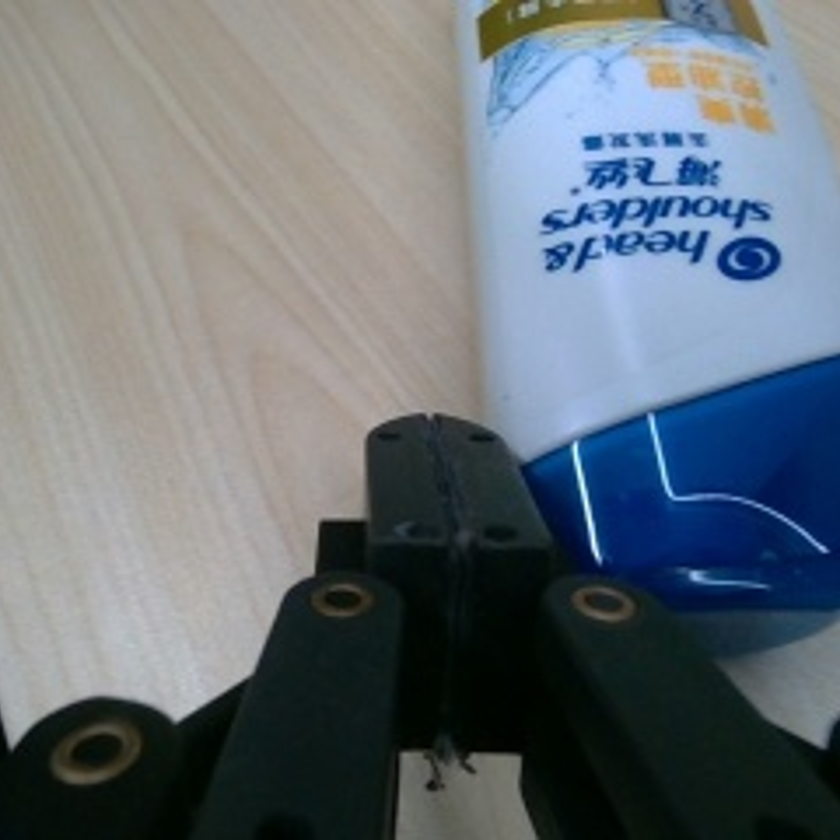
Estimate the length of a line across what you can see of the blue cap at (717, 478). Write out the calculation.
Actual span: about 2.7 cm
Opposite edges: (695, 402), (757, 610)
Span in pixels = sqrt((757 - 695)^2 + (610 - 402)^2) = 217 px
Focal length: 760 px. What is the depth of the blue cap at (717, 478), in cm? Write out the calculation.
Depth = focal length * actual span / span in pixels = 760 * 2.7 / 217 = 9.5 cm
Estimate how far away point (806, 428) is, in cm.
9.9
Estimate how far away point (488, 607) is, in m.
0.075
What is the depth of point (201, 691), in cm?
12.4
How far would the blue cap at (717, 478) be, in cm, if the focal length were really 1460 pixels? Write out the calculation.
Depth = focal length * actual span / span in pixels = 1460 * 2.7 / 217 = 18.2 cm
